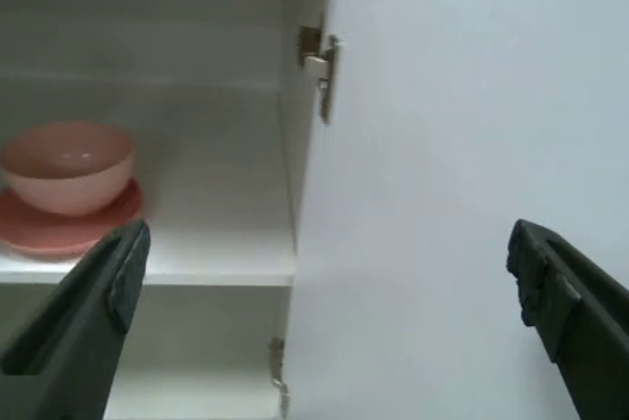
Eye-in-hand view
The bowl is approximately 13.5cm in width.
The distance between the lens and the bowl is 56.0cm.
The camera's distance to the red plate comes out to 49.7cm.
